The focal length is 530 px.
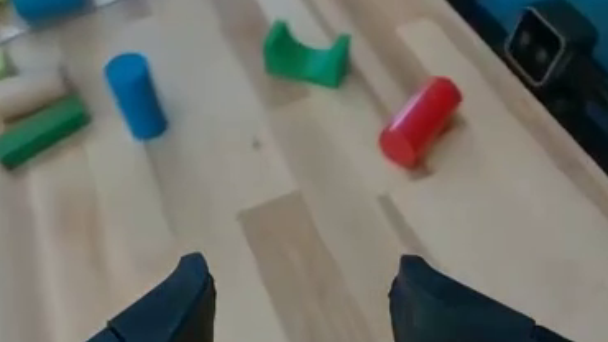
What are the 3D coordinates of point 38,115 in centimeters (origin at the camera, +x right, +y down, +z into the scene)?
(-20.4, -4.3, 39.1)

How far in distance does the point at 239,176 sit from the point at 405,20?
19.6 cm

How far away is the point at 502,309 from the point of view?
82mm

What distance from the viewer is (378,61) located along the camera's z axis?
425 mm

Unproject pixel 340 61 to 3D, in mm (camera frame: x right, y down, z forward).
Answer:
(26, -80, 399)

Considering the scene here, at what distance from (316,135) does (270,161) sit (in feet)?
0.128

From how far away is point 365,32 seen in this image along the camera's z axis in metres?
0.445

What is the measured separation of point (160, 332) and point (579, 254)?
1.046ft

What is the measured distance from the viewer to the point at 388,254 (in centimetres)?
33.3

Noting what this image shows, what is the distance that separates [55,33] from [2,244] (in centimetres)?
21.2

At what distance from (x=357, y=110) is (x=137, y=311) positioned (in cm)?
33.4

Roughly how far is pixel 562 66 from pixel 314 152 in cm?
17.3

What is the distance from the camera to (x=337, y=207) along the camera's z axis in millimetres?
353

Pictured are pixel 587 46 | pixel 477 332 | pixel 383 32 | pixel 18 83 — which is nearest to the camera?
pixel 477 332

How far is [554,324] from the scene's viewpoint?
306 mm

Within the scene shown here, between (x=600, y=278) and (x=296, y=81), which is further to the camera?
(x=296, y=81)

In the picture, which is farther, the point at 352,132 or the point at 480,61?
the point at 480,61

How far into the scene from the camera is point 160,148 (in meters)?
0.386

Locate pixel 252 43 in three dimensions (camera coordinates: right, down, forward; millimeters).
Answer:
(-44, -105, 443)

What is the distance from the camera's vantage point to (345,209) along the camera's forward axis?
0.352m

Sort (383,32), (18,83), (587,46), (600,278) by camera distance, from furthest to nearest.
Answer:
1. (383,32)
2. (18,83)
3. (587,46)
4. (600,278)

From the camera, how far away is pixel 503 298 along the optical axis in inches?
12.43

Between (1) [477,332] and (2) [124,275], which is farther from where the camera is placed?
(2) [124,275]
